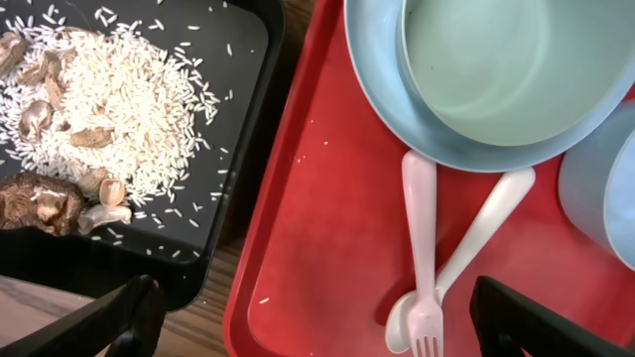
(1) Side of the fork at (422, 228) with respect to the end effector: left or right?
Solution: Right.
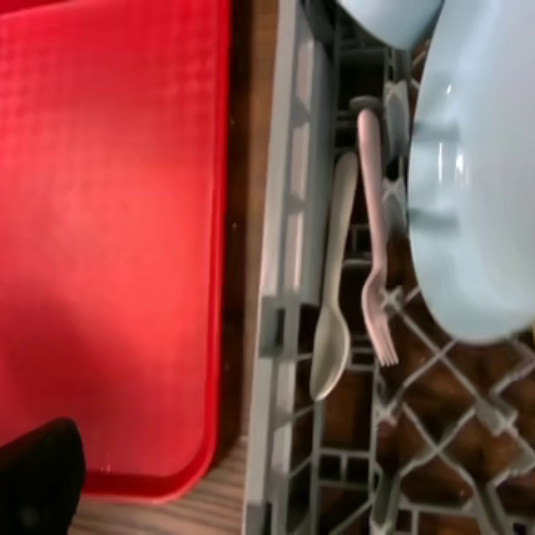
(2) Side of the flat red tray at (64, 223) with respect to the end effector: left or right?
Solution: Left.
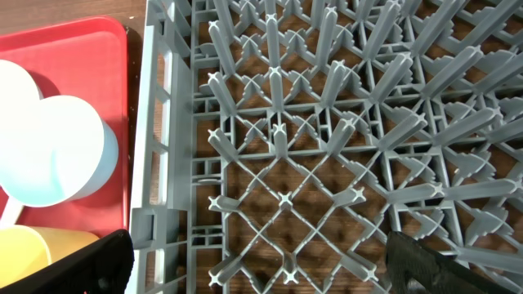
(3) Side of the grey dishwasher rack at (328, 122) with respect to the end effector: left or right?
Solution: Right.
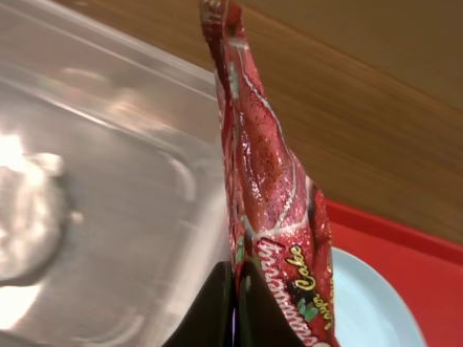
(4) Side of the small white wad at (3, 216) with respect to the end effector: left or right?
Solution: Left.
